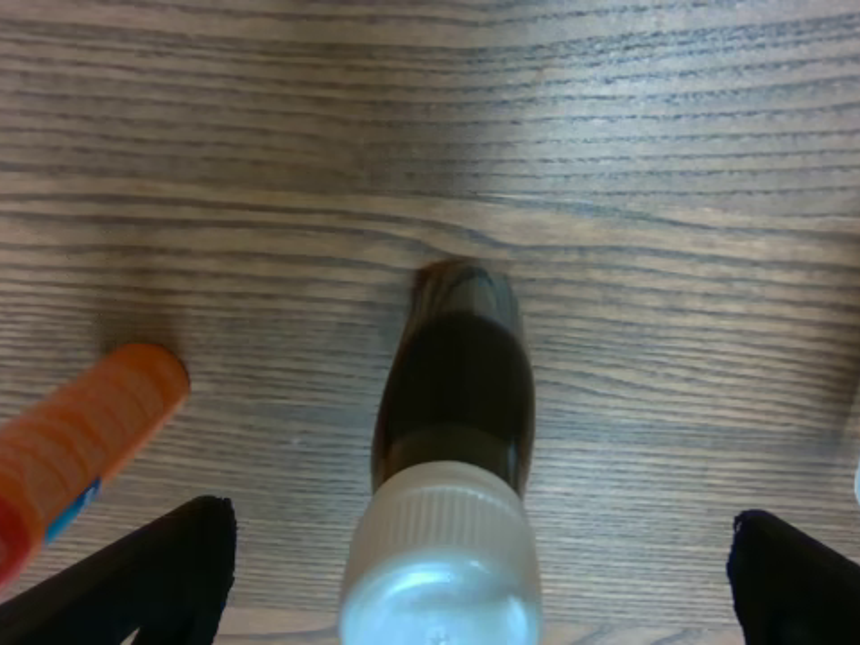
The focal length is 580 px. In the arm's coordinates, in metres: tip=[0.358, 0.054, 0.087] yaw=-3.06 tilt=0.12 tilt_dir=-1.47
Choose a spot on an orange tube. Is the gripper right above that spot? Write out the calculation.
Orange tube: at (31, 473)
Spot straight below the gripper: (474, 530)
Error right in the picture ≈ -0.098 m
Error up in the picture ≈ -0.011 m (measured in the arm's xy plane; from this camera angle, the point appears above the landing spot)
Picture right, in the arm's axes = (cos(yaw), sin(yaw)) = (cos(-3.06), sin(-3.06)) = (-0.997, -0.082)
Picture up, in the arm's axes = (-sin(yaw), cos(yaw)) = (0.082, -0.997)
Move = error right · picture right + error up · picture up = -0.098 · (-0.997, -0.082) + (-0.011) · (0.082, -0.997) = (0.097, 0.019) m
Target = tip + move = (0.358, 0.054) + (0.097, 0.019) = (0.455, 0.073) m
Length of the move = √(0.097² + 0.019²) = 0.099 m
Lined up (within 0.02 m)? 0.099 ≥ 0.02, so no
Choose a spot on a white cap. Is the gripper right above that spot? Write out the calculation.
White cap: at (443, 552)
Spot straight below the gripper: (474, 530)
Error right in the picture ≈ -0.004 m
Error up in the picture ≈ 0.006 m (measured in the arm's xy plane; from this camera angle, the point appears below the landing spot)
Picture right, in the arm's axes = (cos(yaw), sin(yaw)) = (cos(-3.06), sin(-3.06)) = (-0.997, -0.082)
Picture up, in the arm's axes = (-sin(yaw), cos(yaw)) = (0.082, -0.997)
Move = error right · picture right + error up · picture up = -0.004 · (-0.997, -0.082) + 0.006 · (0.082, -0.997) = (0.004, -0.006) m
Target = tip + move = (0.358, 0.054) + (0.004, -0.006) = (0.362, 0.048) m
Length of the move = √(0.004² + (-0.006)²) = 0.007 m
Lined up (within 0.02 m)? 0.007 < 0.02, so yes
